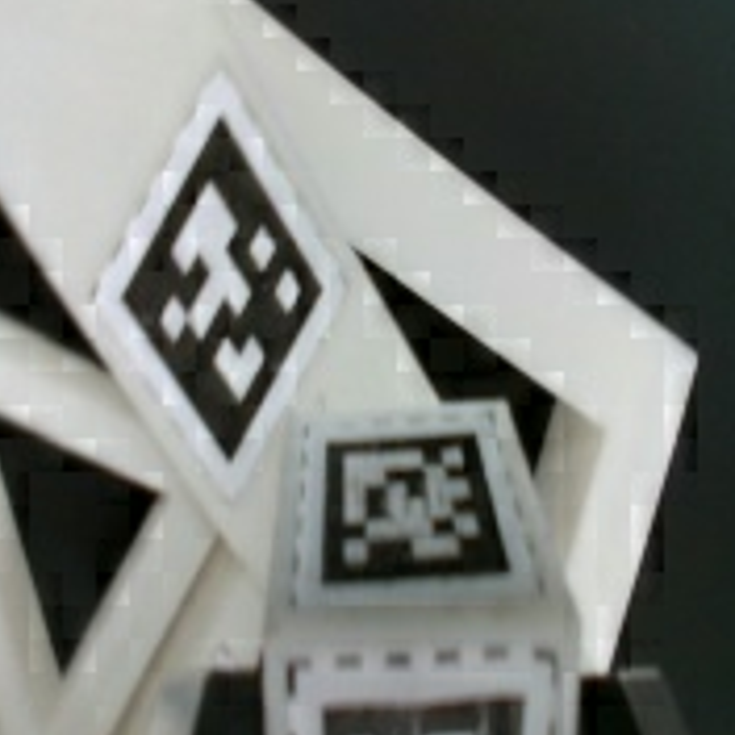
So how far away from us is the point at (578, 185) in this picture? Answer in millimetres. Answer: 200 millimetres
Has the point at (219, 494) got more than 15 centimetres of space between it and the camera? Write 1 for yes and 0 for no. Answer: 0
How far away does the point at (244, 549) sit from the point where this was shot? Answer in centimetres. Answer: 10.3 centimetres
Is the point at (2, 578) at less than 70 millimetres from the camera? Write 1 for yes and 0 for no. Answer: 0
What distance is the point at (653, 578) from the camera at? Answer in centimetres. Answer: 22.3 centimetres
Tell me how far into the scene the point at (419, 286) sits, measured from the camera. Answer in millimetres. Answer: 170 millimetres
